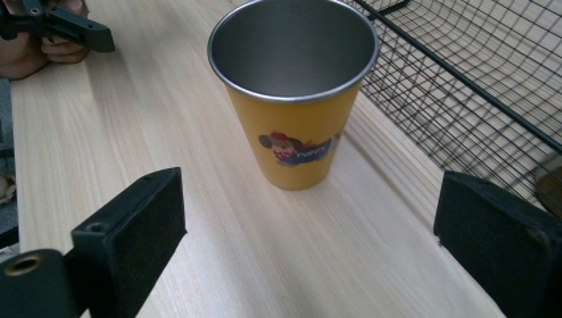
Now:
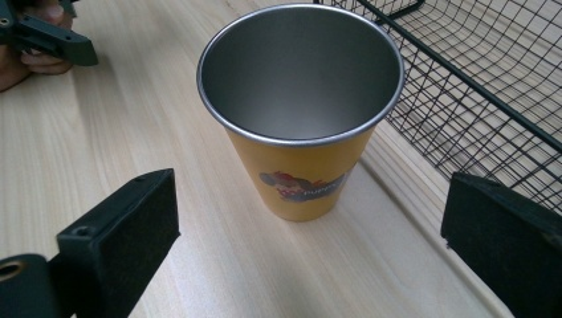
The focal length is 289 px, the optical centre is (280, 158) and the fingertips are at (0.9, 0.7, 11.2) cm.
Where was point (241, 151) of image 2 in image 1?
[243, 114]
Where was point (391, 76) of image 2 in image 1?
[368, 49]
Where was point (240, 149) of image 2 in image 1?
[242, 111]
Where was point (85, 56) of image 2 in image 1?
[104, 43]
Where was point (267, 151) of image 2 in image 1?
[265, 109]
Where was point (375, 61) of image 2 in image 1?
[356, 39]
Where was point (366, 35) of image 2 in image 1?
[348, 17]
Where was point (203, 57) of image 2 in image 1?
[213, 33]
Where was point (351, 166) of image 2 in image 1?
[339, 130]
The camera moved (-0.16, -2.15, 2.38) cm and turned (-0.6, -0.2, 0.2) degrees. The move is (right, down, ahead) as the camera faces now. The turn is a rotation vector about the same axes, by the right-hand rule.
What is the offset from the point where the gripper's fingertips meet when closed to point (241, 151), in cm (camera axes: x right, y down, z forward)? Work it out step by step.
Same point in image 1: (243, 114)
Lens distortion: small
Corrected for the turn = (243, 114) rotated by (0.6, 0.2, -0.2) degrees = (244, 111)
Disparity in y = 111 - 151 = -40 px
Pixels from centre = 111 - 158 = -47 px
Depth = (focal length * move down - pixels from centre * move ahead) / disparity = (289 * (-2.15) - (-47) * 2.38) / (-40) = (-621.35 - (-111.86)) / (-40) = -509.49 / (-40) = 12.7 cm
Right of the camera = (x - centre x) * depth / focal length = (241 - 280) * 12.7 / 289 = -1.7 cm
Down from the camera = (y - centre y) * depth / focal length = (151 - 158) * 12.7 / 289 = -0.3 cm
From the fingertips = (right, down, depth) - fingertips = (-1.7, -0.3, 12.7) - (0.9, 0.7, 11.2) = (-2.6, -1.0, 1.5) cm
Would the fingertips close on that exact spot? no
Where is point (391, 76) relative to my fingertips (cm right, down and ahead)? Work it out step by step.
Same point in image 1: (368, 49)
Lens distortion: small
Corrected for the turn = (368, 49) rotated by (0.6, 0.2, -0.2) degrees = (369, 45)
Disparity in y = 45 - 76 = -31 px
Pixels from centre = 45 - 158 = -113 px
Depth = (focal length * move down - pixels from centre * move ahead) / disparity = (289 * (-2.15) - (-113) * 2.38) / (-31) = (-621.35 - (-268.94)) / (-31) = -352.41 / (-31) = 11.4 cm
Right of the camera = (x - centre x) * depth / focal length = (391 - 280) * 11.4 / 289 = 4.4 cm
Down from the camera = (y - centre y) * depth / focal length = (76 - 158) * 11.4 / 289 = -3.2 cm
From the fingertips = (right, down, depth) - fingertips = (4.4, -3.2, 11.4) - (0.9, 0.7, 11.2) = (3.5, -3.9, 0.2) cm
Would the fingertips close on that exact spot? no
